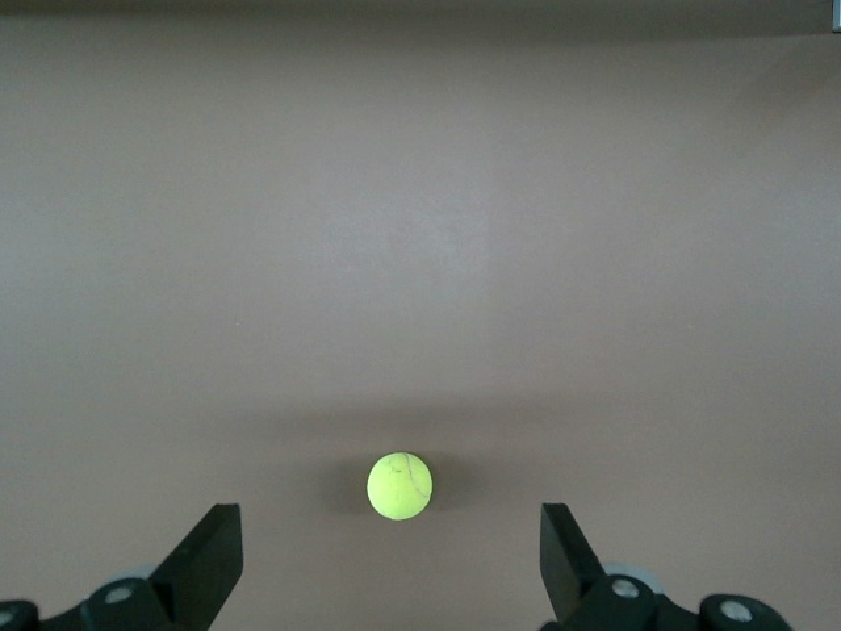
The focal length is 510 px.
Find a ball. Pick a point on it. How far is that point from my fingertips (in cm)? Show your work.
Where the fingertips would meet: at (392, 513), depth ≈ 16.4 cm
Ball: at (398, 485), depth ≈ 49.5 cm
Forward = object depth − fingertip depth = 49.5 − 16.4 = 33.1 cm
Right of the fingertips ≈ -1.5 cm
Down from the fingertips ≈ 9.8 cm
Straight-line distance = √(forward² + right² + down²) = √(33.1² + (-1.5)² + 9.8²) = 34.6 cm
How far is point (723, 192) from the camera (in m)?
0.543
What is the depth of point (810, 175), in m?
0.544
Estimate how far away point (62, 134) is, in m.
0.523
